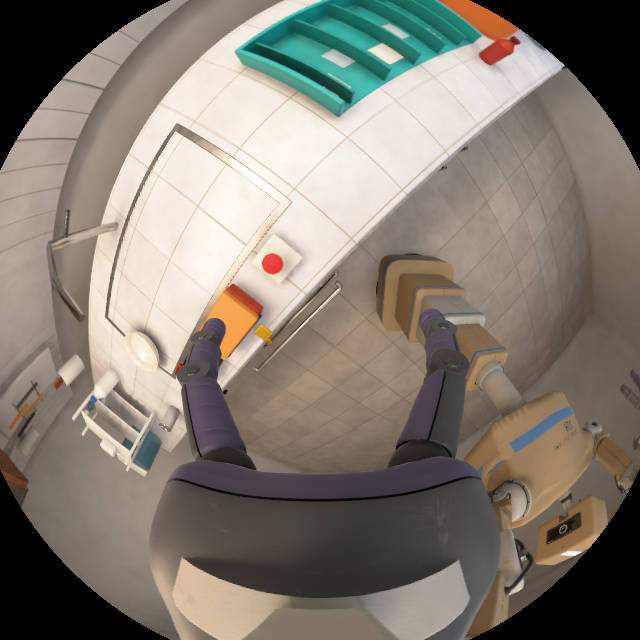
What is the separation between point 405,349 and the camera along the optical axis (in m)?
1.746

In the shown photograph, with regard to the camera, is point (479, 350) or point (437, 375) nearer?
point (437, 375)

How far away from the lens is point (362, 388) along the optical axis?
1967 millimetres

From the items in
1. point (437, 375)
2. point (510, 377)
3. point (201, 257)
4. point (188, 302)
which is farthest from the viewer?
point (510, 377)

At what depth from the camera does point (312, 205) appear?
44.0cm

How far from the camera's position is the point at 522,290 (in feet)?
4.729

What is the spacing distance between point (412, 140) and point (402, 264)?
90.6 cm

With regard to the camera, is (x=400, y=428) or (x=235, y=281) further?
(x=400, y=428)

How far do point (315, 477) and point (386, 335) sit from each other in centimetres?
172.9

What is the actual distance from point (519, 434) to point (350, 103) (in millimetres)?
897

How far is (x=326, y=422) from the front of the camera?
7.347 feet

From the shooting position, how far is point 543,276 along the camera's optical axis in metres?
1.347

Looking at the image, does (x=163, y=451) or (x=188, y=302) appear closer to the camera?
(x=188, y=302)

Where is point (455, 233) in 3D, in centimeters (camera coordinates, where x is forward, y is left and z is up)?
(126.4, -100.3, 64.0)

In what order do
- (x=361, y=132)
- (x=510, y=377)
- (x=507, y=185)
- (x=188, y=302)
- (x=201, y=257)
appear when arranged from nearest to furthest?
(x=361, y=132)
(x=201, y=257)
(x=188, y=302)
(x=507, y=185)
(x=510, y=377)

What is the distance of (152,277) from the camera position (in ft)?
1.682

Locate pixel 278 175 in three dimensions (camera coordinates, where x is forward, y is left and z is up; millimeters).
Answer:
(404, 95, 331)

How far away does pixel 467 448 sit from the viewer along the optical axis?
2.576m

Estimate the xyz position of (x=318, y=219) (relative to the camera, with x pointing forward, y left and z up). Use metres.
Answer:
(0.456, 0.003, 0.233)

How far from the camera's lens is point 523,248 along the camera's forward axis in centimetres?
124.7

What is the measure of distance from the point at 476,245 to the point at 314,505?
1.873m

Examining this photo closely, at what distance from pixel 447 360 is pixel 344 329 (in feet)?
5.180

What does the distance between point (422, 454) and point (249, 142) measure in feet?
1.918
